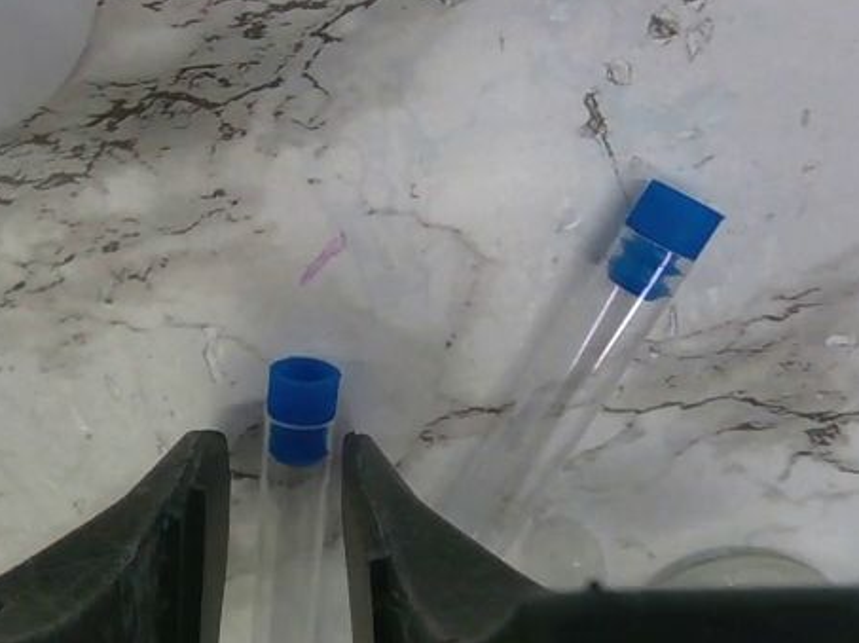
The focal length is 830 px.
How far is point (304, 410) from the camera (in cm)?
14.7
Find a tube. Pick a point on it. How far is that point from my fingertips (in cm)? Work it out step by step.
Where the fingertips would meet: pixel (282, 453), depth: about 14.9 cm
Tube: pixel (304, 380), depth: about 14.6 cm
Forward = object depth - fingertip depth = 14.6 - 14.9 = -0.3 cm
Right of the fingertips: about 0.4 cm
Down from the fingertips: about -1.3 cm
Total distance = sqrt(forward^2 + right^2 + down^2) = sqrt((-0.3)^2 + 0.4^2 + (-1.3)^2) = 1.4 cm
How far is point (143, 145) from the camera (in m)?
0.140
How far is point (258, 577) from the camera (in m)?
0.167
